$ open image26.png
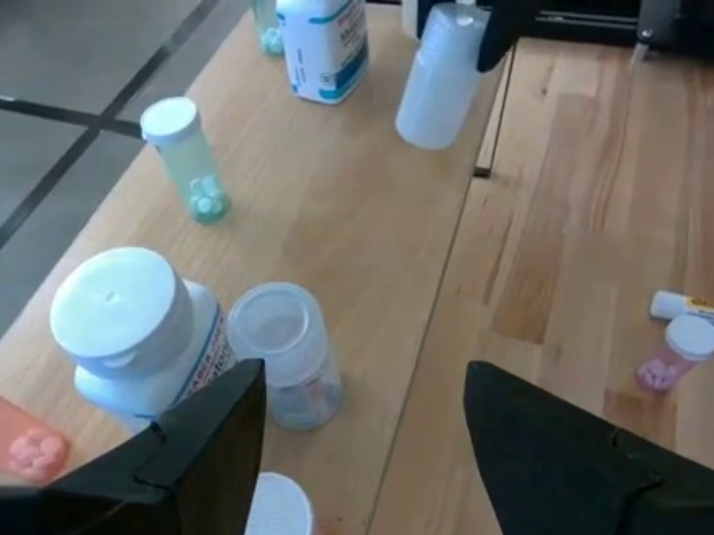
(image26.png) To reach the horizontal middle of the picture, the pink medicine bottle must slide left.
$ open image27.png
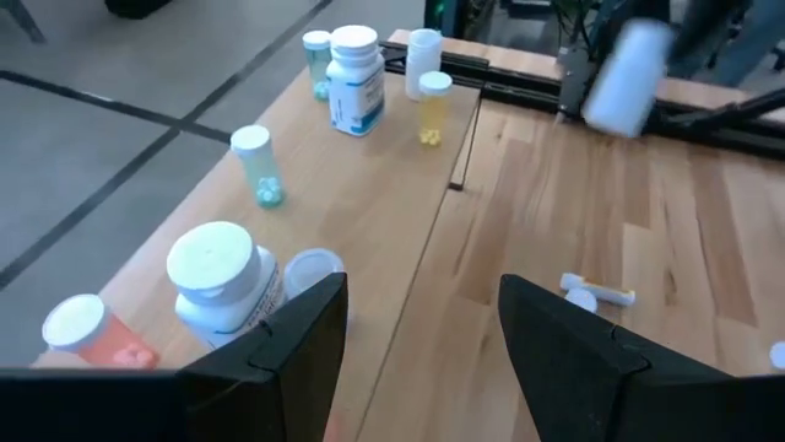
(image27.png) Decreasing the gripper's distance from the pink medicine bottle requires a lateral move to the left.
